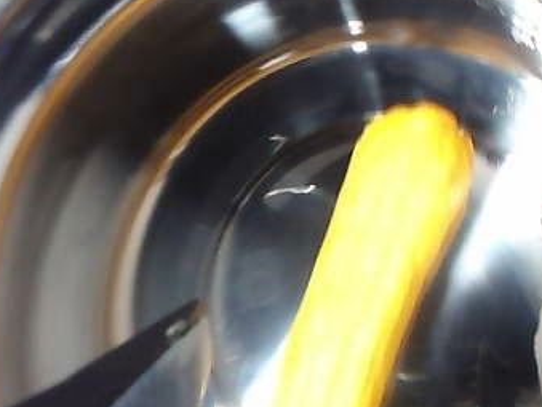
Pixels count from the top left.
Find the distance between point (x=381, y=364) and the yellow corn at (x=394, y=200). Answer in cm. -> 4.9 cm
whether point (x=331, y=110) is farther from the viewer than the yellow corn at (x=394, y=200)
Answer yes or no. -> yes
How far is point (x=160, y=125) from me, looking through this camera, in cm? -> 26.6 cm
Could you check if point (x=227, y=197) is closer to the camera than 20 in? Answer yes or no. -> yes
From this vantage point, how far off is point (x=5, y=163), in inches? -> 8.6 in
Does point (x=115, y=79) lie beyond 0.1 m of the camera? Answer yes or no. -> yes
